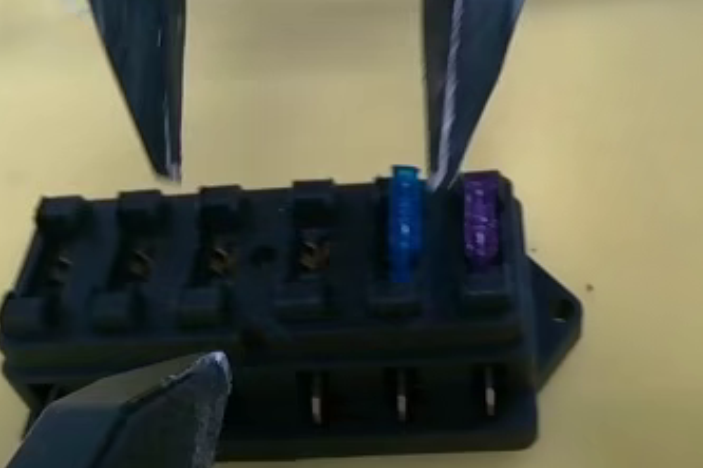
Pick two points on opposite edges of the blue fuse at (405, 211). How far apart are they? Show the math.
True size ≈ 2.0 cm
Edge pixels: (405, 167), (405, 283)
Size in pixels = 283 - 167 = 116 px
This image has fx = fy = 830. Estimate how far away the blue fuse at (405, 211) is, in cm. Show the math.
Distance = focal length · true size / size in pixels = 830 · 2.0 / 116 = 14.3 cm
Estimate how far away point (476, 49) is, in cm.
11.8
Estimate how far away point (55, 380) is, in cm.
14.0
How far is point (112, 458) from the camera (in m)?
0.069
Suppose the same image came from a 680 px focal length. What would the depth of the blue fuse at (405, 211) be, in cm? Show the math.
Distance = focal length · true size / size in pixels = 680 · 2.0 / 116 = 11.7 cm
